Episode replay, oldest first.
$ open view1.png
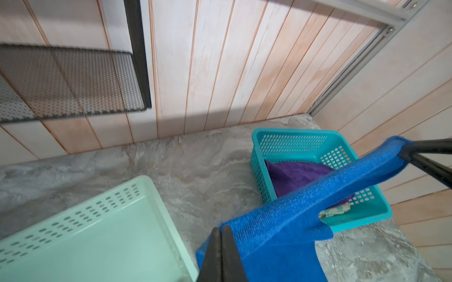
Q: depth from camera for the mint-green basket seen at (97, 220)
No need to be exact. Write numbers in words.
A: thirty-two centimetres
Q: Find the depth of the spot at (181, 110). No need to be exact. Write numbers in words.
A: forty-two centimetres
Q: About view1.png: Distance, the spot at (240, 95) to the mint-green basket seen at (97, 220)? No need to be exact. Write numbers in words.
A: forty-five centimetres
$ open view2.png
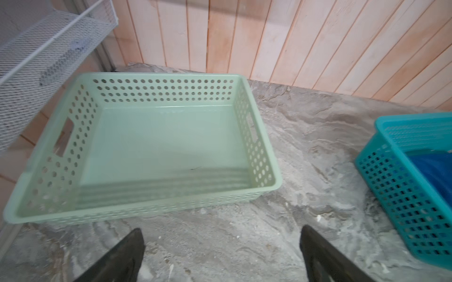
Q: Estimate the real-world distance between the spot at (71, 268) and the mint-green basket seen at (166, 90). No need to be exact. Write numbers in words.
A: thirty-two centimetres
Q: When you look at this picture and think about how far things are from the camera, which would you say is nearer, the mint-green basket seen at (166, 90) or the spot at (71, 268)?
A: the spot at (71, 268)
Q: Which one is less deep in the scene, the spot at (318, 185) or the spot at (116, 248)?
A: the spot at (116, 248)
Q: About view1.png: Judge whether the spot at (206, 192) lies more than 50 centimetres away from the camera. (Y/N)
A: N
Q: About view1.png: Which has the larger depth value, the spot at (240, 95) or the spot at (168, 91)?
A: the spot at (240, 95)
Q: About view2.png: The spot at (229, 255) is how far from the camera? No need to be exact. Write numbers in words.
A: twenty-five centimetres
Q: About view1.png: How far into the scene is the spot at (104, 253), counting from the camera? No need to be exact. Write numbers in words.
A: thirty centimetres
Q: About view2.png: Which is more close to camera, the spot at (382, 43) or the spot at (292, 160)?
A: the spot at (292, 160)
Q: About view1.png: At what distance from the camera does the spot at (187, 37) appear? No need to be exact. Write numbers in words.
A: twenty-nine centimetres
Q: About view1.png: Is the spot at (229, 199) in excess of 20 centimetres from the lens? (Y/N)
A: Y
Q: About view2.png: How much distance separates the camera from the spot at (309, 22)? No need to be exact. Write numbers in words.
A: thirty-eight centimetres
